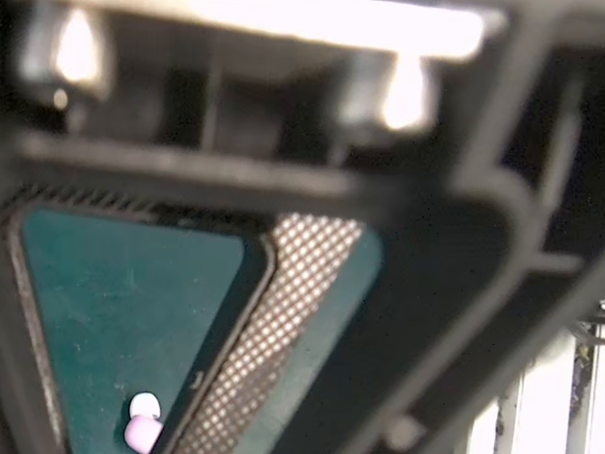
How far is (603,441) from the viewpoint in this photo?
307mm

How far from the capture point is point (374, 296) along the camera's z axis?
6.4cm

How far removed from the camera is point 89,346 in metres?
0.250

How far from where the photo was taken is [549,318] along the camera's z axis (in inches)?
2.52

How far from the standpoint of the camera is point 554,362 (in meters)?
0.314
